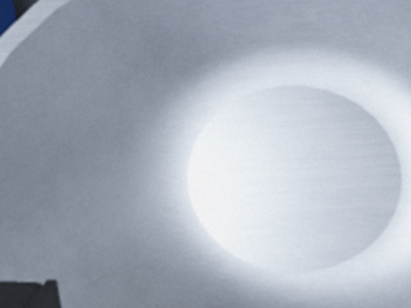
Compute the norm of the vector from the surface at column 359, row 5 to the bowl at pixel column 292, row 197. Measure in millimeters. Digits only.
67
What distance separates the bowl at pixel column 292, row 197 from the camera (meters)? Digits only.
0.151
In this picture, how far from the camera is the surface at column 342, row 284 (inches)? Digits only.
6.4
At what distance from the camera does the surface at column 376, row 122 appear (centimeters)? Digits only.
13.4
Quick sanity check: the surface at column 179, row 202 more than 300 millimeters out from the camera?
No.
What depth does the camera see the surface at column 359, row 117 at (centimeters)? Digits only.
13.5
